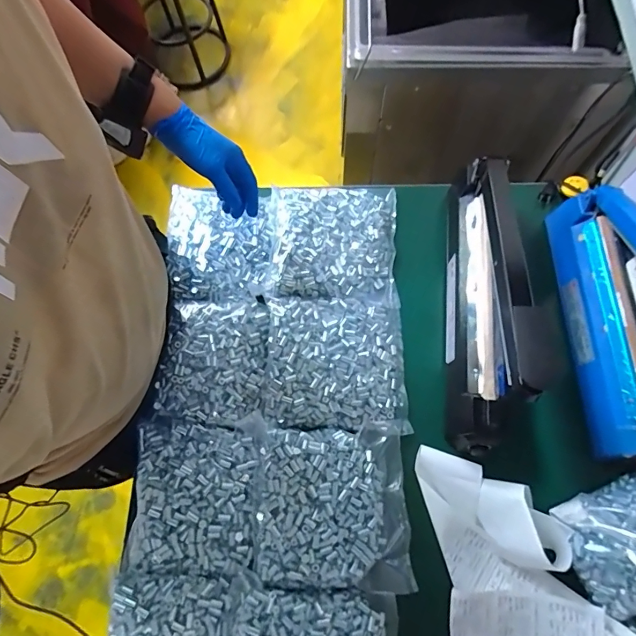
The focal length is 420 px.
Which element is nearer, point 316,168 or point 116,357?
point 116,357

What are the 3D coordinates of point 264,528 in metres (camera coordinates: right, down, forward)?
(-0.072, 0.281, 0.563)

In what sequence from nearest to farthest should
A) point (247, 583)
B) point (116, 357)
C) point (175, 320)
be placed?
point (116, 357) → point (247, 583) → point (175, 320)

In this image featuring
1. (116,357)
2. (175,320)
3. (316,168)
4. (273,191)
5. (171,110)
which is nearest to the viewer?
(116,357)

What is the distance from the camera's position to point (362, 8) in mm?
733

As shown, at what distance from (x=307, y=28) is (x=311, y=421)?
1997mm

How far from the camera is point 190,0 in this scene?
1.749 meters

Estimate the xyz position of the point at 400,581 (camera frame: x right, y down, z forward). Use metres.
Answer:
(0.109, 0.348, 0.559)

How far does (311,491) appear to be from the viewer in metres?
0.565

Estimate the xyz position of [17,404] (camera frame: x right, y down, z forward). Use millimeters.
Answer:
(-181, 52, 255)

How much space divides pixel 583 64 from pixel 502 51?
14.5 centimetres

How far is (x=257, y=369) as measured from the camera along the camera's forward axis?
647 mm

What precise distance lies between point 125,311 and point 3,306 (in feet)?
0.452

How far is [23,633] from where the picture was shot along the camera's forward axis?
1164mm

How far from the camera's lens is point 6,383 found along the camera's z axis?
0.241 meters

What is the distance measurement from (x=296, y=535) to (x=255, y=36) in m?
2.164

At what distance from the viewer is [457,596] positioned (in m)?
0.536

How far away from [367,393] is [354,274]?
0.192 meters

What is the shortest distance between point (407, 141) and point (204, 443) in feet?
2.542

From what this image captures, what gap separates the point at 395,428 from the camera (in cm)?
62.4

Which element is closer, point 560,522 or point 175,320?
point 560,522

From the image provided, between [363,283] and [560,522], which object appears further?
[363,283]

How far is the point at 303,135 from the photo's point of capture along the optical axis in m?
1.663
